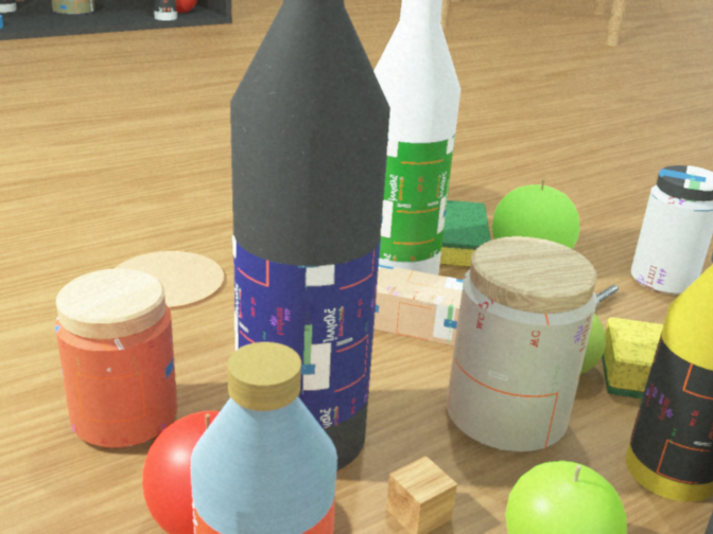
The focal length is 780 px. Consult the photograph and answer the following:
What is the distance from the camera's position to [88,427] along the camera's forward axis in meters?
0.50

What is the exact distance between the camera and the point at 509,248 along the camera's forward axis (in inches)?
20.50

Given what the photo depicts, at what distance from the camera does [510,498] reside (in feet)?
1.44

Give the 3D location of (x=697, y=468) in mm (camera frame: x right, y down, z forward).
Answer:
(212, 126, 486)

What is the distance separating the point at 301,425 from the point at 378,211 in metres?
0.15

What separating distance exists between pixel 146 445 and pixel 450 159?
335 millimetres

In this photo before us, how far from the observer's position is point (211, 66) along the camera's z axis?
1380mm

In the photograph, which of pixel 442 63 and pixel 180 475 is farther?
pixel 442 63

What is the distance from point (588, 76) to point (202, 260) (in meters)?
0.98

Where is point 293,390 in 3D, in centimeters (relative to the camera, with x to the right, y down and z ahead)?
(-2.6, 5.0, 31.6)

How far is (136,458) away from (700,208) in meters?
0.52

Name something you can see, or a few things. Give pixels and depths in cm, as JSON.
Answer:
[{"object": "jar", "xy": [677, 229], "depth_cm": 70.1}, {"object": "cube", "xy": [420, 496], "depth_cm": 45.1}]

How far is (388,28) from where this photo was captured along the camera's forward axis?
1.75 m

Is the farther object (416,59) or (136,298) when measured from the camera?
(416,59)

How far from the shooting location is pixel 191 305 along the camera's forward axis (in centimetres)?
67.2

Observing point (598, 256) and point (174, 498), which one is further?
point (598, 256)

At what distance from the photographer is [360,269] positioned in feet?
1.45

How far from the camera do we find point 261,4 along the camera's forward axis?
1.92 meters
